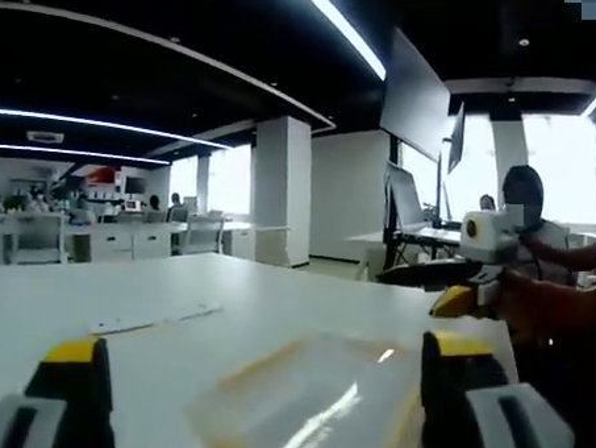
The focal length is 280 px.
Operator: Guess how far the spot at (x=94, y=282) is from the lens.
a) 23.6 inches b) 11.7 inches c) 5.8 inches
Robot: a
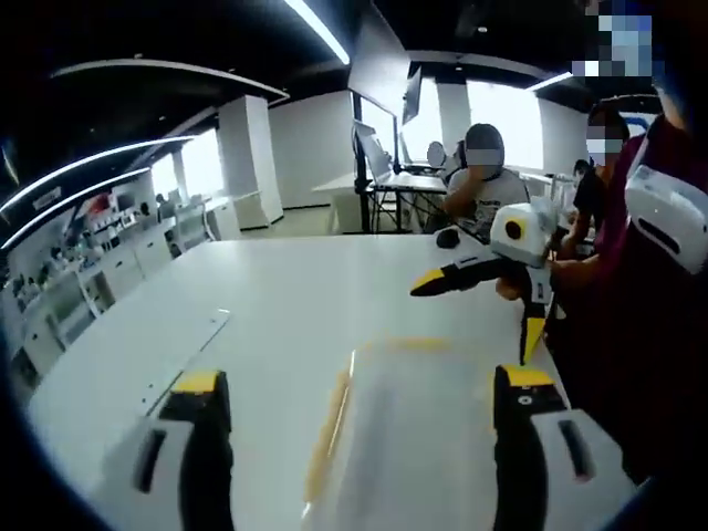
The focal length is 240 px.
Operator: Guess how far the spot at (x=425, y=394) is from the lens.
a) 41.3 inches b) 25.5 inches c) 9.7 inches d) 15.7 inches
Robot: c
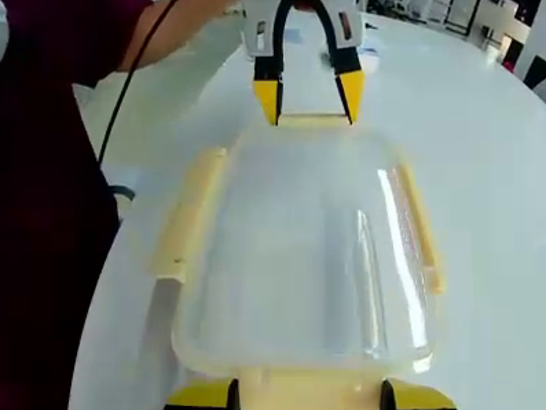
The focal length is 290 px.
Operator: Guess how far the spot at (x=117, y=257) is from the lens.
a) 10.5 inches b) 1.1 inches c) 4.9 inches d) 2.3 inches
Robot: a
